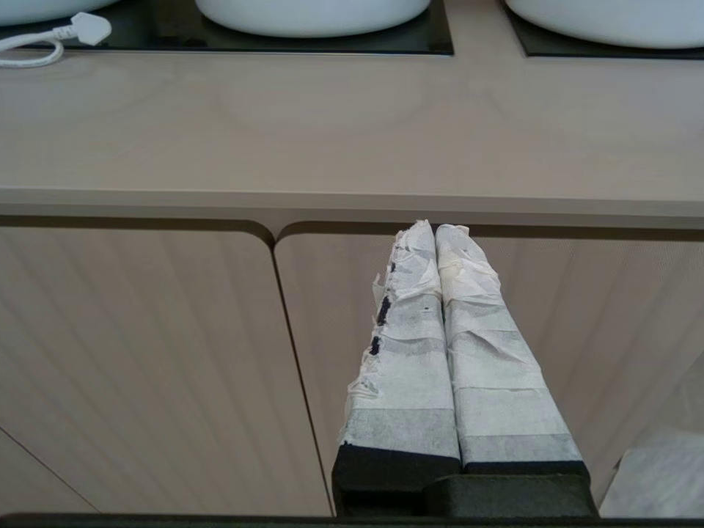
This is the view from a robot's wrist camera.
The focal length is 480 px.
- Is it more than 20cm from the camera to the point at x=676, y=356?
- yes
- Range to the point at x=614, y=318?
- 42.0cm
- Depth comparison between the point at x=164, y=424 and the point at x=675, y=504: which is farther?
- the point at x=675, y=504
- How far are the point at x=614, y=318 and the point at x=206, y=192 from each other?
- 37.0cm
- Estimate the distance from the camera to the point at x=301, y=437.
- 61.6cm
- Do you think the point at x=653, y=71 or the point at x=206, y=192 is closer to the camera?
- the point at x=206, y=192
